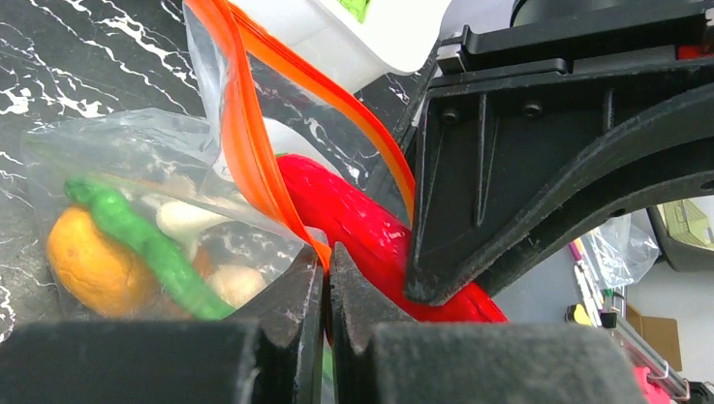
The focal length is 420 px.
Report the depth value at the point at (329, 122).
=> 51.7 cm
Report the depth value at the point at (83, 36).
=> 36.6 cm
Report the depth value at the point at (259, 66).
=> 47.6 cm
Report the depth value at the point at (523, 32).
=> 15.0 cm
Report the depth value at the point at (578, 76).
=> 13.5 cm
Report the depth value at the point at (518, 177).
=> 14.9 cm
